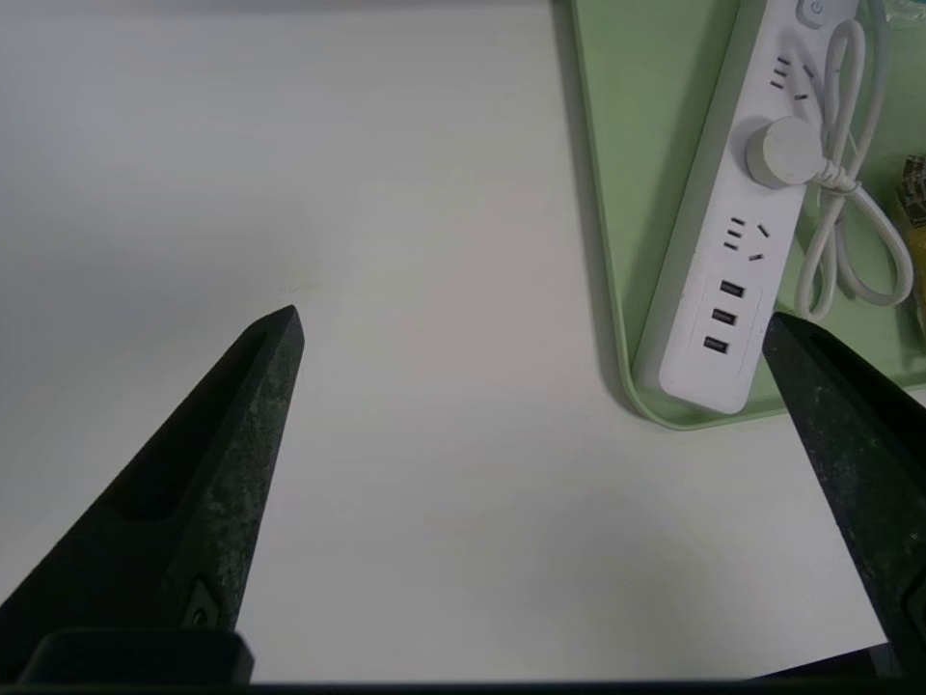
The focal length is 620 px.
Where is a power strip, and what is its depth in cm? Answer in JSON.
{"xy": [697, 358], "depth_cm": 29.1}
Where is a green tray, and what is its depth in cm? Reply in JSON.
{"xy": [650, 40], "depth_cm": 32.4}
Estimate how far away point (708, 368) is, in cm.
29.2
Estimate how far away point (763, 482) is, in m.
0.33
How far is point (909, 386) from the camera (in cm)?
34.9
